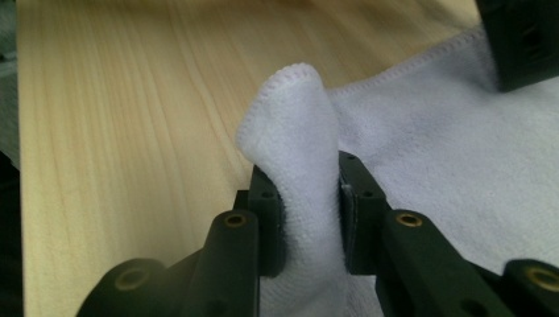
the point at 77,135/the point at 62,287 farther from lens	point at 77,135
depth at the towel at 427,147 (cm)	13
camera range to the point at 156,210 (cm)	11
